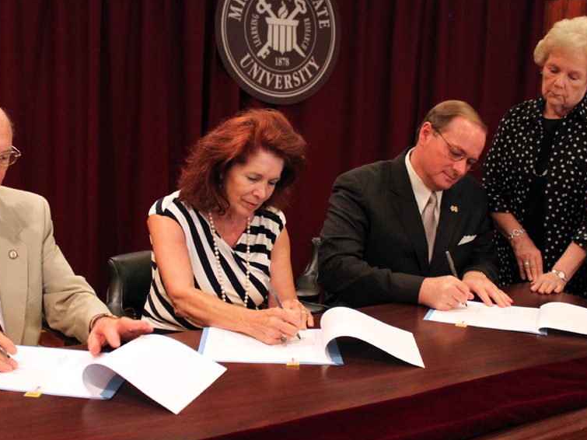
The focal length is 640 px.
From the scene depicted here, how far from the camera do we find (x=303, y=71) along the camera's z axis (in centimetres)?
413

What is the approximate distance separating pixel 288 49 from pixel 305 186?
904mm

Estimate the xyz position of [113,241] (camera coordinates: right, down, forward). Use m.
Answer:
(-1.07, 0.13, 3.73)

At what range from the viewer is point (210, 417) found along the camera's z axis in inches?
47.9

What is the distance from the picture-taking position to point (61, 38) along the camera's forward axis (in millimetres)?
3347

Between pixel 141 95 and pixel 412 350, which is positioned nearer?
pixel 412 350

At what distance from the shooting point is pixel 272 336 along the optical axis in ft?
5.38

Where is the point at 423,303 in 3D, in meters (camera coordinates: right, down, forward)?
(0.42, 0.27, 2.07)

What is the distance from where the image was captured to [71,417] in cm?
118

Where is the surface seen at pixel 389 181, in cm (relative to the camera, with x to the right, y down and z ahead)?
(36, -14, 239)

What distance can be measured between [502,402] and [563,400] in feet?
0.43

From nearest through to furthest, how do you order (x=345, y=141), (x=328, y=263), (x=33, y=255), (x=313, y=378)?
(x=313, y=378), (x=33, y=255), (x=328, y=263), (x=345, y=141)

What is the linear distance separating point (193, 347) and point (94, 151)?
86.5 inches

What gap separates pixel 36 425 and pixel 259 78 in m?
3.11

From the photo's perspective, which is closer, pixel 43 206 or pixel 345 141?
pixel 43 206

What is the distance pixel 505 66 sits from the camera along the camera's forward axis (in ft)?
16.2

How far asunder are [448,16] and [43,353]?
399cm

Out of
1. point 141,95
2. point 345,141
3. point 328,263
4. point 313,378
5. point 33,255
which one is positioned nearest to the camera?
point 313,378

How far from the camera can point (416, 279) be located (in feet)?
6.86

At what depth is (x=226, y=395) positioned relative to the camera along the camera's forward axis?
132 cm

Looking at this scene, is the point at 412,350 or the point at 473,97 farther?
the point at 473,97

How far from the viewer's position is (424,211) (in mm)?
2407

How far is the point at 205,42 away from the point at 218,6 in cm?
22
